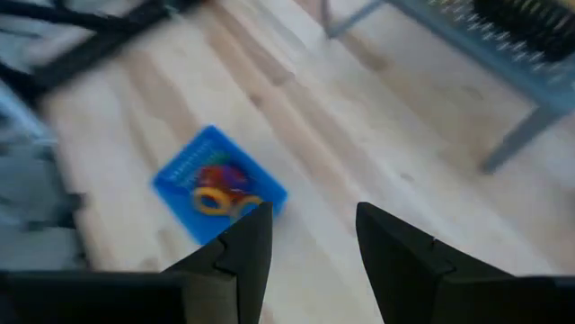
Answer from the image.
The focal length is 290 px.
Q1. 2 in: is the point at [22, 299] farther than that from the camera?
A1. no

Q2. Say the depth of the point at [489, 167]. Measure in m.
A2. about 0.366 m

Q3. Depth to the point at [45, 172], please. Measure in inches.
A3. about 19.6 in

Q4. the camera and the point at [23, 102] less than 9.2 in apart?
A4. no

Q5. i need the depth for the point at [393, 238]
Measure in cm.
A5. about 7.5 cm

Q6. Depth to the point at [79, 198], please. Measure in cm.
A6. about 45.5 cm

